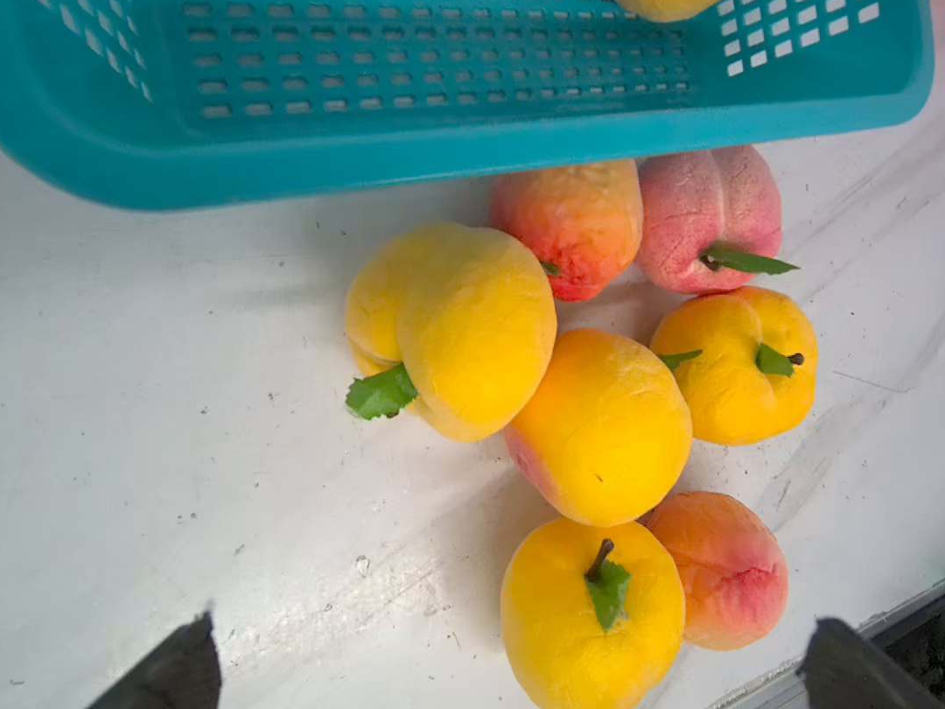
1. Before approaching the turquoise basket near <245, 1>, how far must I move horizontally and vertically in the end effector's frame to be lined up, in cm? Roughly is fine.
Go 10 cm left and 9 cm up.
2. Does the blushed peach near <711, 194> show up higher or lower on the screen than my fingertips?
The blushed peach near <711, 194> is higher in the photo.
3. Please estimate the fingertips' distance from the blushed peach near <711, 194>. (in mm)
About 213 mm from the blushed peach near <711, 194>.
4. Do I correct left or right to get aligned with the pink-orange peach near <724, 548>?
It's right for the pink-orange peach near <724, 548>.
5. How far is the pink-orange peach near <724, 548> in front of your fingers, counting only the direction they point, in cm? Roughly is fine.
About 13 cm along the axis.
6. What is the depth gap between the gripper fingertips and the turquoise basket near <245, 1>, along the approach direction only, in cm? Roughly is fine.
About 19 cm.
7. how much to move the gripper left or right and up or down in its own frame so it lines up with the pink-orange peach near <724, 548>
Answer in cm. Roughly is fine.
It's 11 cm right and 12 cm down.
